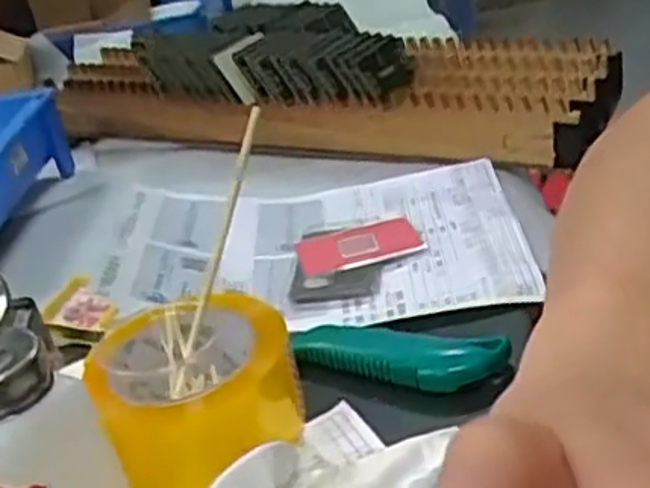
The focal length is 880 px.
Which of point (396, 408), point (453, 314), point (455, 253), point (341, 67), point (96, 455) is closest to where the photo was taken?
point (96, 455)

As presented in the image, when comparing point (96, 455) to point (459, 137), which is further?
point (459, 137)

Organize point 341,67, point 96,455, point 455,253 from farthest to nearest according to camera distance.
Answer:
1. point 341,67
2. point 455,253
3. point 96,455

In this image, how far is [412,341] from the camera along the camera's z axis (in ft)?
1.66

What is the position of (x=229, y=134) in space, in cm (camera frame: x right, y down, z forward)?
(-8.7, -10.1, 81.4)

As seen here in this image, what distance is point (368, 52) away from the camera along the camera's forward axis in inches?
29.42

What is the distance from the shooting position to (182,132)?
0.84 m

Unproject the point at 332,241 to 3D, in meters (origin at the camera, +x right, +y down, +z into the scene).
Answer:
(0.006, -0.002, 0.645)

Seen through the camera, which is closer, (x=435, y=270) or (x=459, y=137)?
(x=435, y=270)

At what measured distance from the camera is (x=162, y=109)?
80.9cm

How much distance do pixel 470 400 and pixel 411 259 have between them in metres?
0.14

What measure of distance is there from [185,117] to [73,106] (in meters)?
0.12

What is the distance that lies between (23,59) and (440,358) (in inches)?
29.05

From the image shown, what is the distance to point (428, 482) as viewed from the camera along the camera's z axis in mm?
416

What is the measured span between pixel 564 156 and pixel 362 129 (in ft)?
0.56

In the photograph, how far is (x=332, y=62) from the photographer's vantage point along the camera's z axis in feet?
2.39

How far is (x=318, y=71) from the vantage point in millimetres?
734

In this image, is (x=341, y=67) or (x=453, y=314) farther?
(x=341, y=67)

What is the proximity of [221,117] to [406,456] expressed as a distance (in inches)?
17.96

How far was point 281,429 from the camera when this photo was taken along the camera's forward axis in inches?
19.22

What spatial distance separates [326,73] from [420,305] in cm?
26.0

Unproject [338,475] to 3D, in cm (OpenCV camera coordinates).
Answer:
(0.6, 10.8, 41.5)

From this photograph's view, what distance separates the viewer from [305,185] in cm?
72.6
